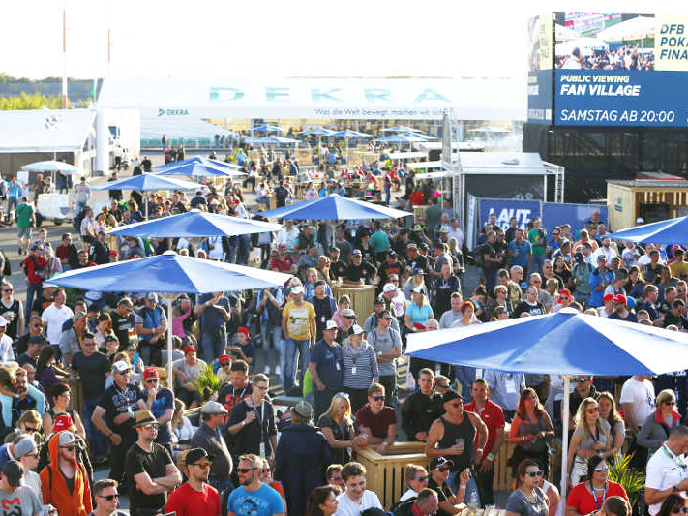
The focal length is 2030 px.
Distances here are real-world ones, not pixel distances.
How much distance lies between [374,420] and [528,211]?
27523 millimetres

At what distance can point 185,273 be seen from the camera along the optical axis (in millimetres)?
20141

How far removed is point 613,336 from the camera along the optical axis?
1448cm

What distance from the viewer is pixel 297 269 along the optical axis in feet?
108

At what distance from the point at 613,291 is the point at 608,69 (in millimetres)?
29889

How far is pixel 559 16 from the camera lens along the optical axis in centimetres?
5712

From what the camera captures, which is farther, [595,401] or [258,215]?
[258,215]

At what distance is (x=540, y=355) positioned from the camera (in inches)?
551

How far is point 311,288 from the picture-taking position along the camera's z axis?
2800 centimetres

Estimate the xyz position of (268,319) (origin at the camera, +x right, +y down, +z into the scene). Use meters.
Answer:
(-1.08, 0.88, 28.95)

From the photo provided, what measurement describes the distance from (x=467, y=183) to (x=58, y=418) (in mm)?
36571

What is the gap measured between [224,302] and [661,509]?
44.4ft

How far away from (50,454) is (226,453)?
171 cm

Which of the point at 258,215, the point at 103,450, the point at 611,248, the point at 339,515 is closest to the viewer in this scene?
the point at 339,515

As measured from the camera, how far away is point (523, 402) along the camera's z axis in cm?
1797

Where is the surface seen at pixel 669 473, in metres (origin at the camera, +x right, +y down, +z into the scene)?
(2.42, 1.61, 15.14)

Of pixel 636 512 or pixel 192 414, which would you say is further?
pixel 192 414

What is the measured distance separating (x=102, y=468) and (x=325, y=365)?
248 centimetres

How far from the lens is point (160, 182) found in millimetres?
43157

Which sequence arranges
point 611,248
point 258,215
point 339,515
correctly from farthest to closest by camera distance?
1. point 258,215
2. point 611,248
3. point 339,515

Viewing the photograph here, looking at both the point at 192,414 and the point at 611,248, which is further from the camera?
the point at 611,248

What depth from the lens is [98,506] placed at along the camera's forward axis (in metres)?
13.2

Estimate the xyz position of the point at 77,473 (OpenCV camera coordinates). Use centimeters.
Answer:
(-196, 159, 1493)
